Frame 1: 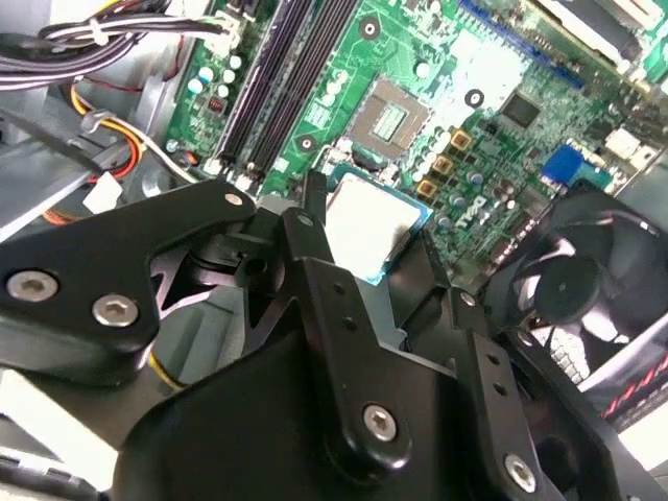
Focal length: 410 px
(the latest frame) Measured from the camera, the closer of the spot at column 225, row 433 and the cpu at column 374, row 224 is the spot at column 225, row 433.
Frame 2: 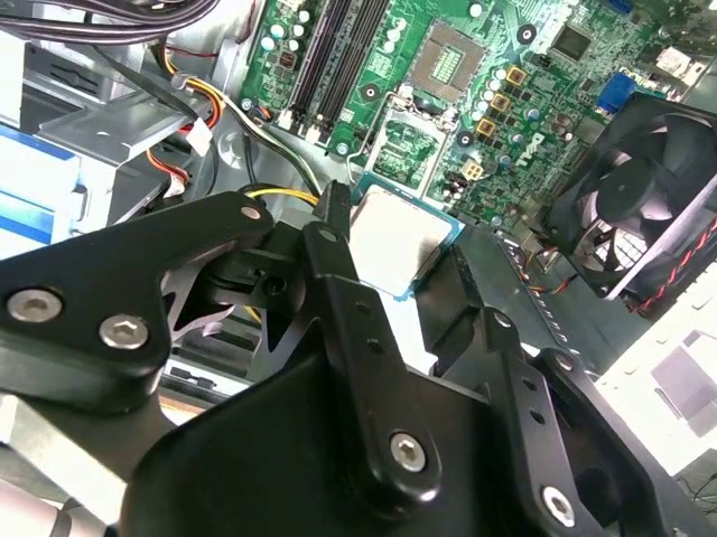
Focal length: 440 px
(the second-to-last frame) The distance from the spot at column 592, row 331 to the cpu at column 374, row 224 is 118 millimetres.
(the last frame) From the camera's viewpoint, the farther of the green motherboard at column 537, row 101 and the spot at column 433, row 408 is the green motherboard at column 537, row 101.
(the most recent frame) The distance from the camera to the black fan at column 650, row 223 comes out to 213 millimetres.
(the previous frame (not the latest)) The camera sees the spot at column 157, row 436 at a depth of 54 millimetres.
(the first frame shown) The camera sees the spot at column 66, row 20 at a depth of 235 millimetres.
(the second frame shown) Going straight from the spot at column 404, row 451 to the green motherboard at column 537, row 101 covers 300 millimetres.
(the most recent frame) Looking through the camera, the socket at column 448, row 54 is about 285 millimetres away.
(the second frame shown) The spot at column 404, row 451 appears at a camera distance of 63 millimetres.
